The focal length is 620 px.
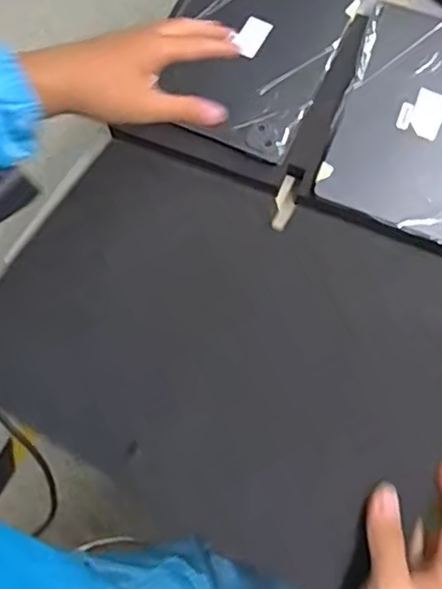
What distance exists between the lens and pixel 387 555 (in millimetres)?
387

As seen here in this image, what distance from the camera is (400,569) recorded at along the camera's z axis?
0.38m

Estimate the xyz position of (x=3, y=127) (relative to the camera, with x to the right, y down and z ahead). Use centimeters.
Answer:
(-14.9, -11.7, 43.4)

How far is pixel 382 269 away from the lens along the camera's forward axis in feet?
1.58

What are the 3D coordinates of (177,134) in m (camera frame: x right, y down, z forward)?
(-0.042, -0.159, 0.605)

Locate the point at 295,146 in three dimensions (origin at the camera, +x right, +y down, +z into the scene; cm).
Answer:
(7.5, -14.8, 60.3)

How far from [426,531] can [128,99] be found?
37.6 cm

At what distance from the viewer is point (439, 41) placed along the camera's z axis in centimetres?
62.9

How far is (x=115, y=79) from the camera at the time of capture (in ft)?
1.51

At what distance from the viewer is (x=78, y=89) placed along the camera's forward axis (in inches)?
17.75

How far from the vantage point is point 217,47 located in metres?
0.49

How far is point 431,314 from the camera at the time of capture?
18.18 inches

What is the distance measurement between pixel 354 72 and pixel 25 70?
339mm

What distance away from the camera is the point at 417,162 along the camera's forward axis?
1.945 feet

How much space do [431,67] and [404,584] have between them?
48.5 centimetres

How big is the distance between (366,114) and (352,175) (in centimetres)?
7.0
